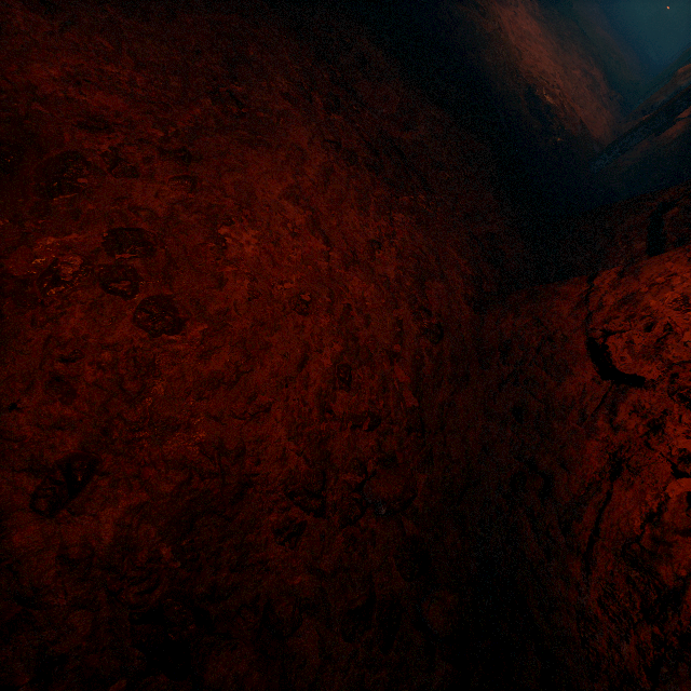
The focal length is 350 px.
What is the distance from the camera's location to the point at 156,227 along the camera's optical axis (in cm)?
184

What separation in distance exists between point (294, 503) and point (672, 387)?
2.00 metres

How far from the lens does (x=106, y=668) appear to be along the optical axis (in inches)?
48.1

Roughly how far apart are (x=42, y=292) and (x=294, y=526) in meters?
1.54

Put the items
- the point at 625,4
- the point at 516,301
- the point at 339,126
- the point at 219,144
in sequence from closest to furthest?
the point at 219,144
the point at 516,301
the point at 339,126
the point at 625,4

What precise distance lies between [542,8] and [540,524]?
12.0m

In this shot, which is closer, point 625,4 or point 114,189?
point 114,189

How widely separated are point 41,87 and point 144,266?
1.19 m

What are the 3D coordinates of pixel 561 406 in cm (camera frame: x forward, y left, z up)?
(216, -136, -38)

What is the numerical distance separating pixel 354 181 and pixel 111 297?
2004mm

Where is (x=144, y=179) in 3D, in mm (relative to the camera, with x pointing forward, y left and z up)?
(1914, 1116, 918)

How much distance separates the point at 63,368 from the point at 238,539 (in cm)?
103

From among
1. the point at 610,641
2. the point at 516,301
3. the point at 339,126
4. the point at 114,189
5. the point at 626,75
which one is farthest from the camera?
the point at 626,75

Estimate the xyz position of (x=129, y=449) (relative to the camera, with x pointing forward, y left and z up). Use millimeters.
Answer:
(1415, 887, -427)

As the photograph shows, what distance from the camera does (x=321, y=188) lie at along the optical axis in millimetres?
2566

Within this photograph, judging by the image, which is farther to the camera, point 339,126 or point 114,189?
point 339,126

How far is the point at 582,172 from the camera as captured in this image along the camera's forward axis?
227 inches

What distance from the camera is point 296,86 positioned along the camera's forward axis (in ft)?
9.62

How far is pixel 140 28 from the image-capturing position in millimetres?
2344

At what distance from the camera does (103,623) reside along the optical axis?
125 cm

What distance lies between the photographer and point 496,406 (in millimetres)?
2525

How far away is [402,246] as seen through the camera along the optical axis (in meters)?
2.82
